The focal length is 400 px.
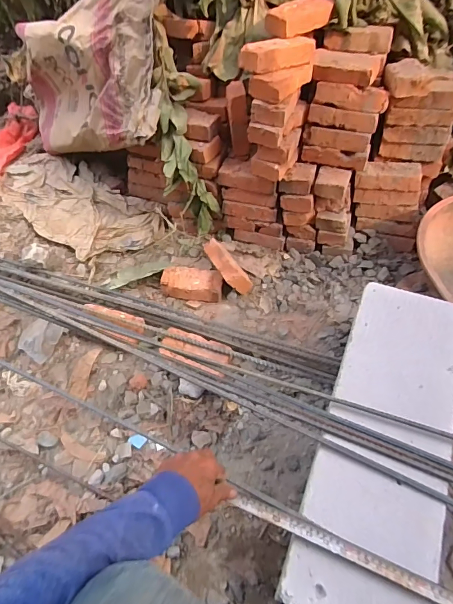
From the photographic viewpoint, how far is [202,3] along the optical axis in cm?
92.4

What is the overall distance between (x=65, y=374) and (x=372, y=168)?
874 mm

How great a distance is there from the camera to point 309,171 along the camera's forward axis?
3.209ft

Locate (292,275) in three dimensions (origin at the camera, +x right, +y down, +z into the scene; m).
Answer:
(0.172, -0.068, 1.051)

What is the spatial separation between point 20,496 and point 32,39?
110.0 cm

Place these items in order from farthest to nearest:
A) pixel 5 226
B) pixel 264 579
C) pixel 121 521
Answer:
pixel 5 226
pixel 264 579
pixel 121 521

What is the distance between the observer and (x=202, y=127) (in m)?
0.95

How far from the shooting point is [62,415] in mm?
868

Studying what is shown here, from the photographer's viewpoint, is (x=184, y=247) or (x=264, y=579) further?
(x=184, y=247)

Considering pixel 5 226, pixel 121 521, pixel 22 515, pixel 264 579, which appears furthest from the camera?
pixel 5 226

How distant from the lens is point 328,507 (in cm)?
61.2

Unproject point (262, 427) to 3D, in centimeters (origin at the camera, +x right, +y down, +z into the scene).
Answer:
(7.2, 25.5, 81.8)

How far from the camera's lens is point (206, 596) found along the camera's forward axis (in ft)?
2.12

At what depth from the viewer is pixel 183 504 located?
49.8cm

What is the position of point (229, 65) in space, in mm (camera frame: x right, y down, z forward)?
(6, -570, 973)

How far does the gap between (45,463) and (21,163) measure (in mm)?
938

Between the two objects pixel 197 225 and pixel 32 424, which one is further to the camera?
pixel 197 225

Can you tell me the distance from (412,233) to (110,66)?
2.791ft

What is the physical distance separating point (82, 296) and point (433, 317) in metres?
0.80

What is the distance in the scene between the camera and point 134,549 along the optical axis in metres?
0.43

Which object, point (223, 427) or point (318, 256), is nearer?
point (223, 427)

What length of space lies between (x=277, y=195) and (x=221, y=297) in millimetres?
290

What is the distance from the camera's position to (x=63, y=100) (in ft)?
3.83
